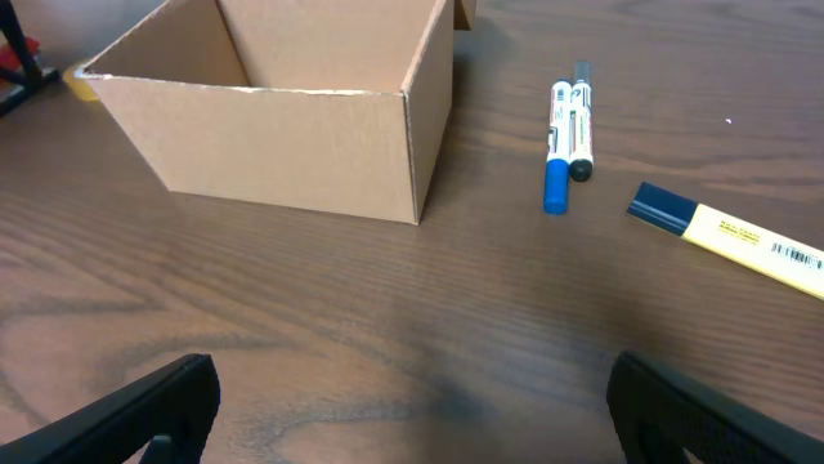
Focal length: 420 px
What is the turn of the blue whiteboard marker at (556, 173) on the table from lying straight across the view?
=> 76°.
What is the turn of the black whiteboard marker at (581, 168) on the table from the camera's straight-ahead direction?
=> 19°.
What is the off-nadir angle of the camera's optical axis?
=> 39°.
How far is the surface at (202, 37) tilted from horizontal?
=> 89°.
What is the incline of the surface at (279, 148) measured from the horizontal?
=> 86°.
